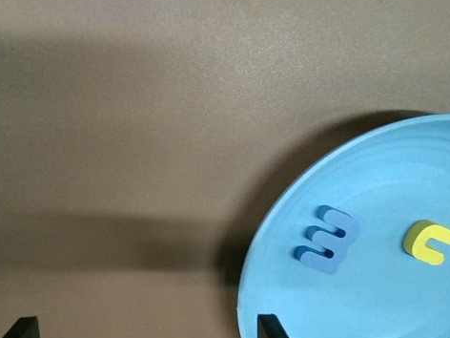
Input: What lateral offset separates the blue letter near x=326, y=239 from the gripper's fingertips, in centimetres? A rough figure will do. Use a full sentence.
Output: The TCP must translate sideways to align with the blue letter near x=326, y=239, by 10 centimetres right.
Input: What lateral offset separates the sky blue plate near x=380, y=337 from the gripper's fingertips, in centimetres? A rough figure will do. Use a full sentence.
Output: The TCP must translate sideways to align with the sky blue plate near x=380, y=337, by 15 centimetres right.
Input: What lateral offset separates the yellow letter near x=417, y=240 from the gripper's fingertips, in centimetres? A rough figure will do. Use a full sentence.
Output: The TCP must translate sideways to align with the yellow letter near x=417, y=240, by 15 centimetres right.
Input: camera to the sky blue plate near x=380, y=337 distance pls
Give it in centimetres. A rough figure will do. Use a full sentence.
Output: Measured from the camera, the sky blue plate near x=380, y=337 is 24 centimetres away.
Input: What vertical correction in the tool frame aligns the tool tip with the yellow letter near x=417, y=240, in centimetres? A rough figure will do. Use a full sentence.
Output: Relative to where the jaws point in the wrist view, the yellow letter near x=417, y=240 is 2 centimetres up.
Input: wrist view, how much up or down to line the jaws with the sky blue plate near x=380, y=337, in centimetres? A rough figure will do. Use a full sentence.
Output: In the end effector frame, the vertical misalignment between the approach axis and the sky blue plate near x=380, y=337 is 5 centimetres down.
